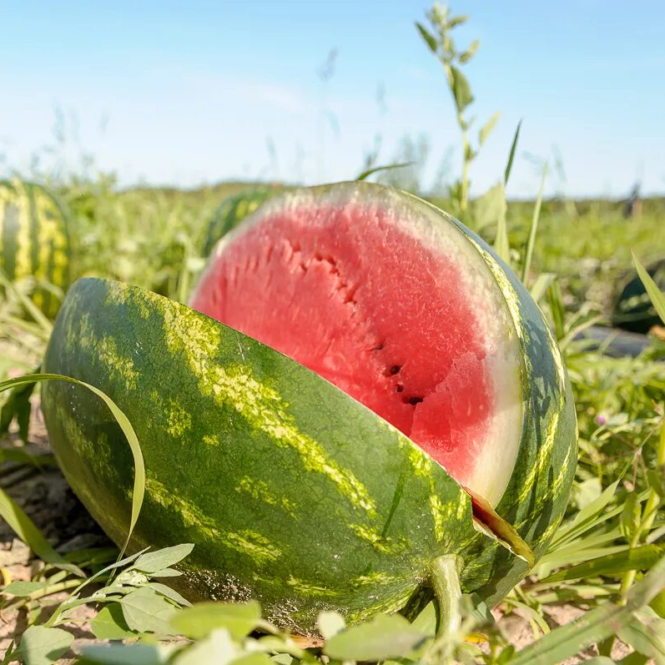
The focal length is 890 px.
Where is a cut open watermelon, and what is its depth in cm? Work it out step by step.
Position in the image: (382, 319)
Endpoints: (250, 218), (521, 425)
Span in pixels = √((521 − 250)² + (425 − 218)²) = 341 px
Physical span ≈ 20.0 cm
Distance from the camera = focal length × physical span ÷ span in pixels = 890 × 20.0 ÷ 341 = 52.2 cm
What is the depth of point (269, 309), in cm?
59.2
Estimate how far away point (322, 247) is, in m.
0.565
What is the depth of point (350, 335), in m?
0.540
